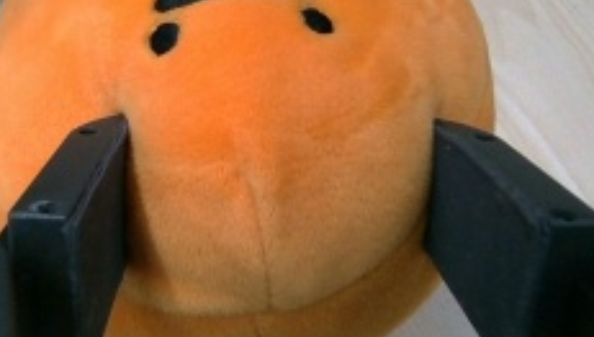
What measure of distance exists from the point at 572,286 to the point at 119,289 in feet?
0.205

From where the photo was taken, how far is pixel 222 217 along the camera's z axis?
8.1 cm

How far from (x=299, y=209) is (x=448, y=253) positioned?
0.083 ft

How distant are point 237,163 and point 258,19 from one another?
0.075ft

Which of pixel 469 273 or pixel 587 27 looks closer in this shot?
pixel 469 273

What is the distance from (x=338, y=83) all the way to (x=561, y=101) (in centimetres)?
15.1

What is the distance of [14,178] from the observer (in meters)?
0.088

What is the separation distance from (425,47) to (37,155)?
0.225 feet

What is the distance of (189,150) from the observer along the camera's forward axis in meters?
0.080

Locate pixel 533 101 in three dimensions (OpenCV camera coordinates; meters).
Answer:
(0.083, -0.024, 0.209)

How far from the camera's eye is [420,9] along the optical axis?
0.102 meters

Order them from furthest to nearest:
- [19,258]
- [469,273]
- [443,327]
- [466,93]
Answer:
[443,327]
[466,93]
[469,273]
[19,258]

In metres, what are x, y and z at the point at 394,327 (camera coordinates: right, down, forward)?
(0.016, 0.027, 0.102)

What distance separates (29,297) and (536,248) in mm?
60

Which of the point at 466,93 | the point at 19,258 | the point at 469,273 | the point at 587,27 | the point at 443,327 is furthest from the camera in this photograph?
the point at 587,27

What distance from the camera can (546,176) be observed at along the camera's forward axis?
3.17 inches

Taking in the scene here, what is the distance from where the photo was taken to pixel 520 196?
7.5 cm

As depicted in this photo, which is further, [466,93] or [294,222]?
[466,93]

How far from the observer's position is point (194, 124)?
8.0 cm

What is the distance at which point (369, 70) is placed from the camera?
0.294 ft

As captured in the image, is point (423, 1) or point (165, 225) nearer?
point (165, 225)

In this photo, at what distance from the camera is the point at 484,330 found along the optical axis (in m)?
0.082

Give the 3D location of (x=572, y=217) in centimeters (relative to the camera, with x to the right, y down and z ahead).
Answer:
(3.2, 0.6, 7.2)
